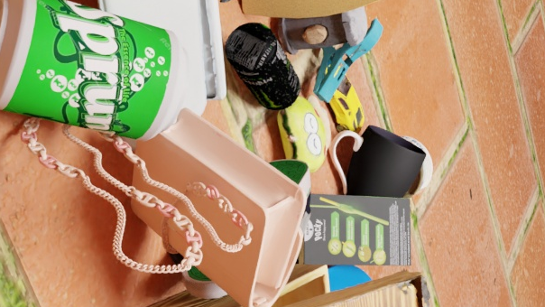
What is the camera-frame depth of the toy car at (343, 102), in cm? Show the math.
Edge pixels: (342, 81), (360, 131)
True size parallel to the image plane ≈ 6.9 cm
Size in the image = √((360 - 342)² + (131 - 81)²) = 53 px
Focal length ≈ 830 px
Distance from the camera = focal length · true size / size in the image = 830 · 6.9 / 53 = 108.1 cm
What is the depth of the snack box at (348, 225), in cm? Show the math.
Edge pixels: (303, 229), (411, 233)
True size parallel to the image plane ≈ 12.8 cm
Size in the image = √((411 - 303)² + (233 - 229)²) = 108 px
Distance from the camera = focal length · true size / size in the image = 830 · 12.8 / 108 = 98.4 cm
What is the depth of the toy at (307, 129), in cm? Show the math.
Edge pixels: (308, 100), (309, 169)
True size parallel to the image plane ≈ 8.1 cm
Size in the image = √((309 - 308)² + (169 - 100)²) = 69 px
Distance from the camera = focal length · true size / size in the image = 830 · 8.1 / 69 = 97.4 cm
